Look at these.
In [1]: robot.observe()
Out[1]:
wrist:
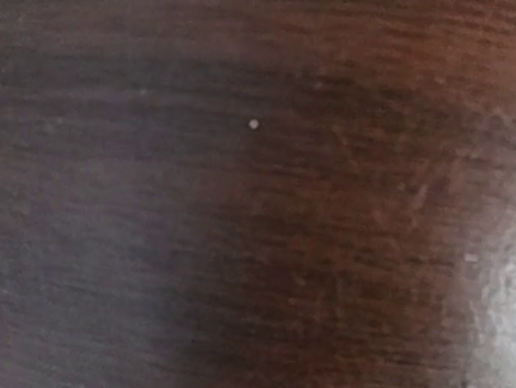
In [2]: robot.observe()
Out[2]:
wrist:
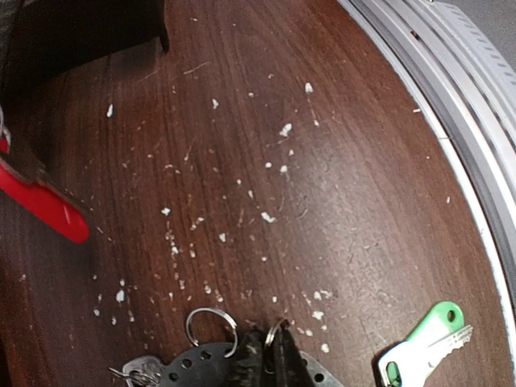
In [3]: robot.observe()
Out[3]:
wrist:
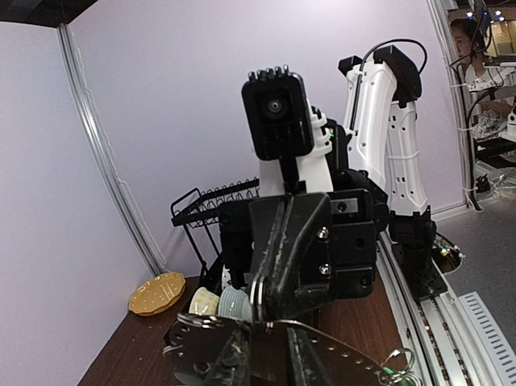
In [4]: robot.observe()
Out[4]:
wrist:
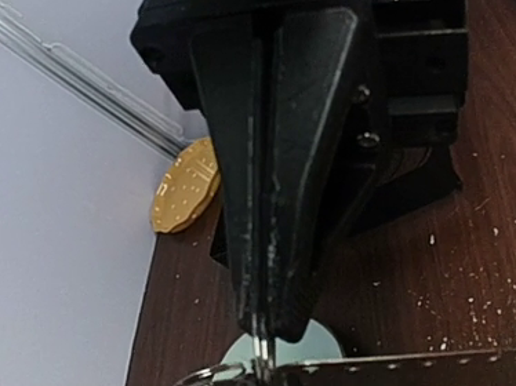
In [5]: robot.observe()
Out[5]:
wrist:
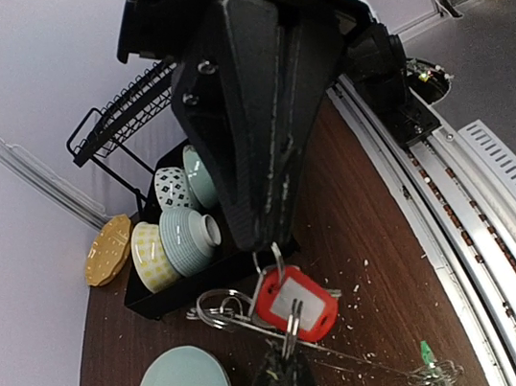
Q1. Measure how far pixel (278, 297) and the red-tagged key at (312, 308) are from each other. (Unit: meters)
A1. 0.015 m

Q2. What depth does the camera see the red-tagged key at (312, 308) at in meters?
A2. 0.111 m

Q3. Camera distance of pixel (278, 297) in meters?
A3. 0.106 m

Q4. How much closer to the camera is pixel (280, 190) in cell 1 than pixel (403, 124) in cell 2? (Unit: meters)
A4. 0.069 m

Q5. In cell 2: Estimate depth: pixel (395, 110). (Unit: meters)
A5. 0.140 m

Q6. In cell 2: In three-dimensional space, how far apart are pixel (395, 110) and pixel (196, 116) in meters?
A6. 0.113 m

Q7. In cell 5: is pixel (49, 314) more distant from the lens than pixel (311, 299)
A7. yes

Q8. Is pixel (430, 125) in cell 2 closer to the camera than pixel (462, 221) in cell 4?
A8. yes

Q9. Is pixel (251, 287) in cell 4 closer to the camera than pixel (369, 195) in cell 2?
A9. yes

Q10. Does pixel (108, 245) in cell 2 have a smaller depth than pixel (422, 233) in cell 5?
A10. yes

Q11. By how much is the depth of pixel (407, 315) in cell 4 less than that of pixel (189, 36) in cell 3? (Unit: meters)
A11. 0.213 m

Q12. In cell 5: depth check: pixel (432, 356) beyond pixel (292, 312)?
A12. yes

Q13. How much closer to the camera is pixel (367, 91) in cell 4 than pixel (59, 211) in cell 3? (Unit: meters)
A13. 0.454 m

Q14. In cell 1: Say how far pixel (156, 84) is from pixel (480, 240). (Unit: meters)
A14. 0.049 m

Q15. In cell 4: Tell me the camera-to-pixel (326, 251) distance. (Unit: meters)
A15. 0.125 m

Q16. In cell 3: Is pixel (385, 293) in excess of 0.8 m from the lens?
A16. no

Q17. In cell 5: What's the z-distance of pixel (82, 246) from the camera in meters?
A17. 0.768 m

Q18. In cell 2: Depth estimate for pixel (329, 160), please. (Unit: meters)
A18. 0.128 m

